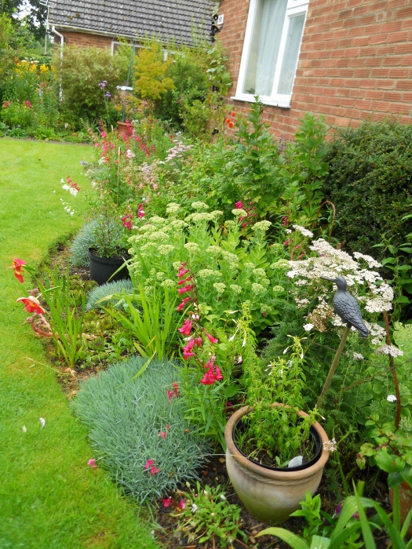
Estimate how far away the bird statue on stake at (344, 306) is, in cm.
175.8
